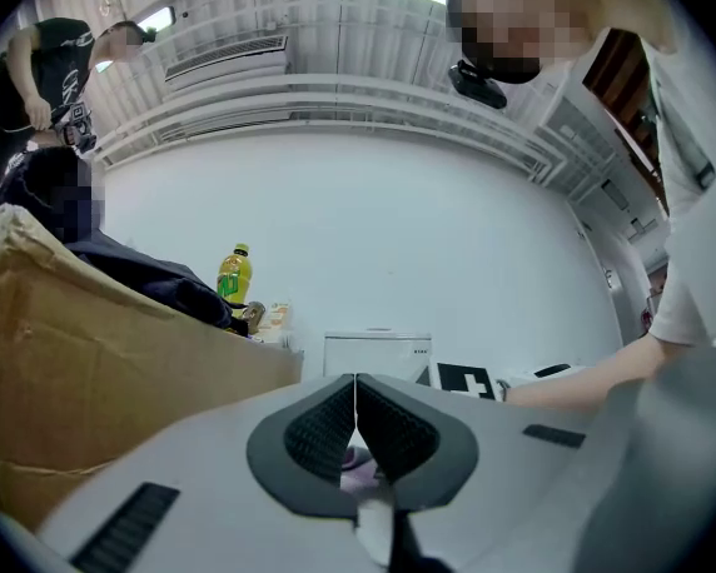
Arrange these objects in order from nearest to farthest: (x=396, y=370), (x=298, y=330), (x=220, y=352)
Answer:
1. (x=220, y=352)
2. (x=396, y=370)
3. (x=298, y=330)

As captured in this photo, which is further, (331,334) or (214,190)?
(214,190)

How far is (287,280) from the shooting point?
2.811ft

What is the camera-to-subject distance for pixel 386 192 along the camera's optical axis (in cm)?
115.8

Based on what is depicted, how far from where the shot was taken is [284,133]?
1372mm

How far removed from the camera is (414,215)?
1102 mm

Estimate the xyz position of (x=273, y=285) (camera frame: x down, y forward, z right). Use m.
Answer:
(-0.003, 0.841, -0.396)

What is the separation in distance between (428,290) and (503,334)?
1.681 ft

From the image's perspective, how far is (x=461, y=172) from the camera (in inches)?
54.88

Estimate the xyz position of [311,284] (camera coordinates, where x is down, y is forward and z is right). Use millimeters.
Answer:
(-9, 863, -219)

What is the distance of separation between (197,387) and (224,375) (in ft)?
0.17

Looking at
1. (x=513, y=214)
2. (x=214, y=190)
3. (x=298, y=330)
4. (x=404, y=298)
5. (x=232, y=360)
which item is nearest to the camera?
(x=232, y=360)

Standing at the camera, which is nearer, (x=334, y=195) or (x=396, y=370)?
(x=396, y=370)

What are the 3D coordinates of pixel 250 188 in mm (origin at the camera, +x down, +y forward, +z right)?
(-655, 1070, -708)

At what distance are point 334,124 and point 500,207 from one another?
159.0cm

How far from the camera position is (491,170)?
4.949 ft

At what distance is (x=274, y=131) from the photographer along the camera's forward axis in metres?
1.38

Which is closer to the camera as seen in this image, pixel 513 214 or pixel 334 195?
pixel 334 195

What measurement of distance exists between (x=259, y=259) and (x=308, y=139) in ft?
4.00

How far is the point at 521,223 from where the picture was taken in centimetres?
125.6

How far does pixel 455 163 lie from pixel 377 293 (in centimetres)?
151.2

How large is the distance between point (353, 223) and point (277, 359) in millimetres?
835

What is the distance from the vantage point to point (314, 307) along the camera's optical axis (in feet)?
2.71
